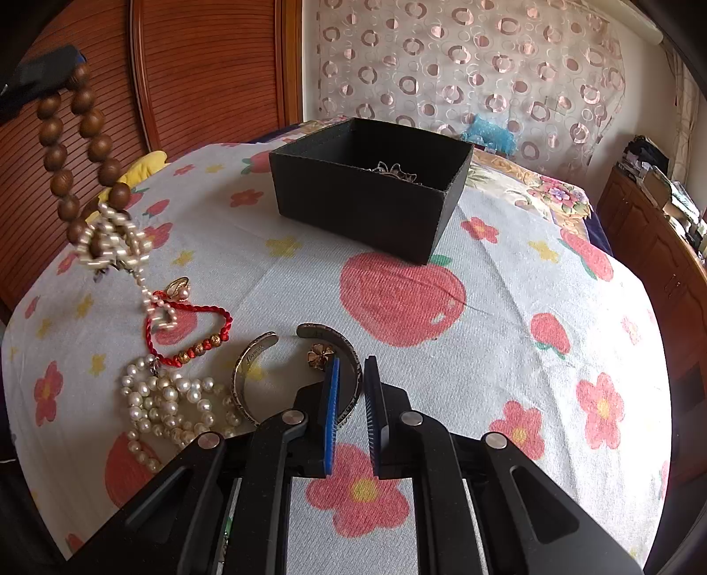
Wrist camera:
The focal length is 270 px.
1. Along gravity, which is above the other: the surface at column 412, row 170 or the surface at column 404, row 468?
The surface at column 404, row 468.
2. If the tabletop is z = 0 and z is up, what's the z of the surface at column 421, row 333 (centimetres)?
0.0 centimeters.
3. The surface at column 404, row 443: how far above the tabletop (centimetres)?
4.0 centimeters.
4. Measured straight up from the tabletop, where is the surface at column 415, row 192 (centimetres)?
5.2 centimeters.
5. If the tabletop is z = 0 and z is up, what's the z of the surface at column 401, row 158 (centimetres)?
2.6 centimeters.
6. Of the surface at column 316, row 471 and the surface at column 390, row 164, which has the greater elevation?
The surface at column 316, row 471.
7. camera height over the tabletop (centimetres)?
12.3 centimeters.
